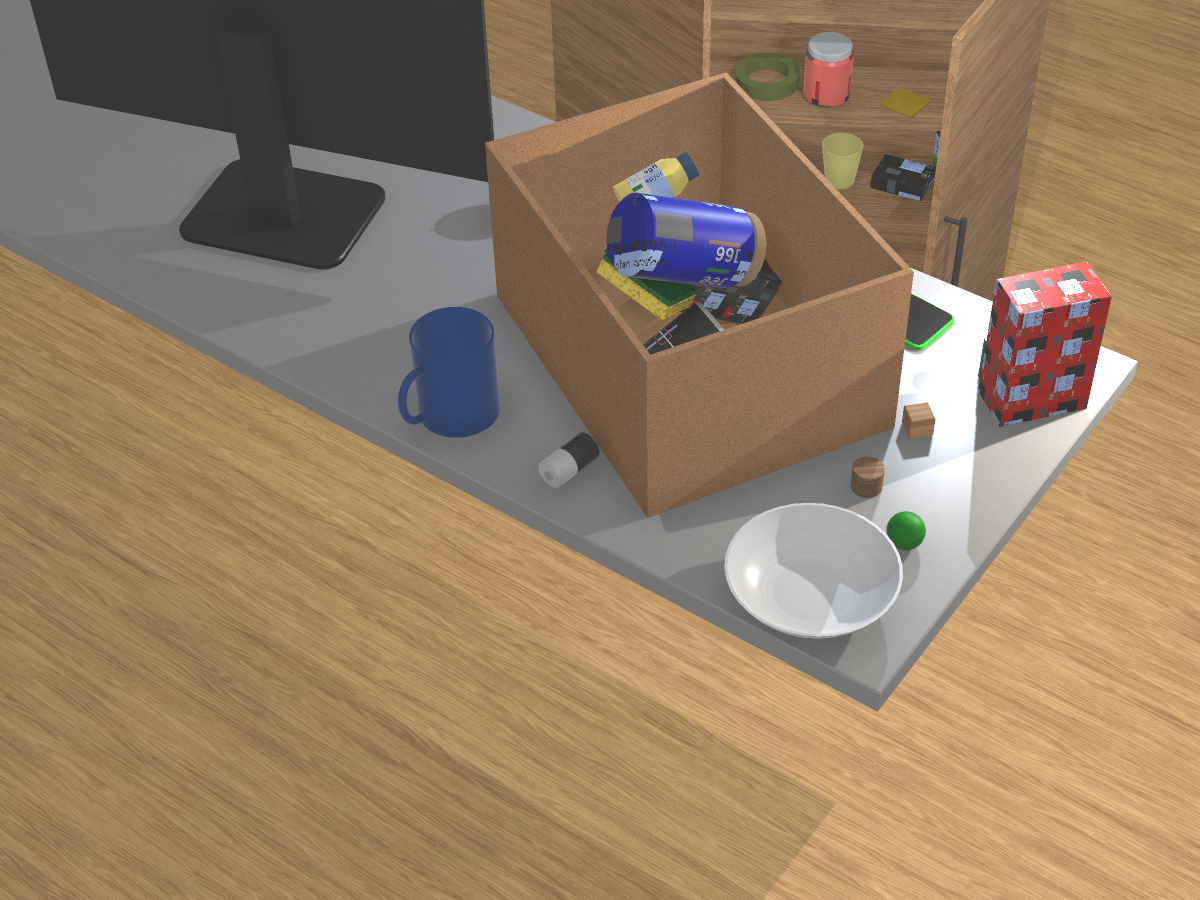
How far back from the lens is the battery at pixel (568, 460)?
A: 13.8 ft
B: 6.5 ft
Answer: B: 6.5 ft
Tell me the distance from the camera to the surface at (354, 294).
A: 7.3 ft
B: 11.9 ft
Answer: A: 7.3 ft
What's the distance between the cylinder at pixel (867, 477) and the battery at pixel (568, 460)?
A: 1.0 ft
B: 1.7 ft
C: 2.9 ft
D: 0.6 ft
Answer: A: 1.0 ft
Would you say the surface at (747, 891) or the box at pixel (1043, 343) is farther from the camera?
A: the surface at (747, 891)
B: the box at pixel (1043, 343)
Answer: A: the surface at (747, 891)
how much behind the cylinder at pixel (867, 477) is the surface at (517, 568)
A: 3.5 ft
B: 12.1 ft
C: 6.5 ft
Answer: A: 3.5 ft
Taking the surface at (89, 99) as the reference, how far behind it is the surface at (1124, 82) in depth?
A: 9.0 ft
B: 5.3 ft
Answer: B: 5.3 ft
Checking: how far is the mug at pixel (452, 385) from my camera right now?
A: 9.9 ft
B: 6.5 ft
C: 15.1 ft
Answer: B: 6.5 ft
